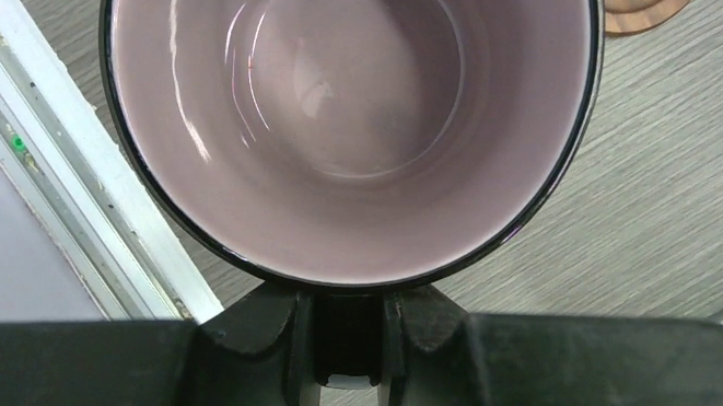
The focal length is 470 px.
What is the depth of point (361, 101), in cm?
13.4
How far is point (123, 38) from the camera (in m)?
0.092
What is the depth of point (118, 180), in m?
0.236
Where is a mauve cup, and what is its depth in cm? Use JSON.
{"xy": [351, 66], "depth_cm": 13.2}
